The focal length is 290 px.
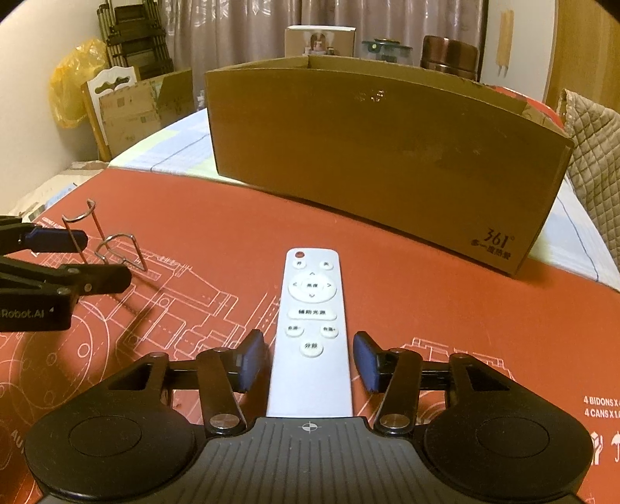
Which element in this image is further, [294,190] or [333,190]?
[294,190]

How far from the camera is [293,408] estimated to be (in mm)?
112

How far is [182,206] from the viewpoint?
0.279 m

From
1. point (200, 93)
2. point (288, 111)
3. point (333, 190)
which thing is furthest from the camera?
point (200, 93)

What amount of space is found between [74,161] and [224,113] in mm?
1615

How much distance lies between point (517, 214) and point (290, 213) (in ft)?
0.650

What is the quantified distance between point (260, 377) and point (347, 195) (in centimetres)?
17.4

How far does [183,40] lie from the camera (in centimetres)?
126.2

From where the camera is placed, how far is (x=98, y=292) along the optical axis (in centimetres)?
13.0

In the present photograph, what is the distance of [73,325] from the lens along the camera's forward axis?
165 mm

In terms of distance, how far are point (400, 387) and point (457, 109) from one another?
0.175m

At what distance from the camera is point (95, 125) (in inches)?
38.06

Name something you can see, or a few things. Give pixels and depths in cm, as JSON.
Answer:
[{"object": "white remote", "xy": [312, 310], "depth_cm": 15.0}]

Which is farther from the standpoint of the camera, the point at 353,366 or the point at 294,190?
the point at 294,190

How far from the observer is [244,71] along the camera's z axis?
0.692ft

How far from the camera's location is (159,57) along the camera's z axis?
1322 millimetres

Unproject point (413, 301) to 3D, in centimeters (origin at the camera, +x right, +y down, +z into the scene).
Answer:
(7.2, 2.3, 19.4)

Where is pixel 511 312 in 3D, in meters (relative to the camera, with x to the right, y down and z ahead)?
(0.155, 0.034, 0.182)
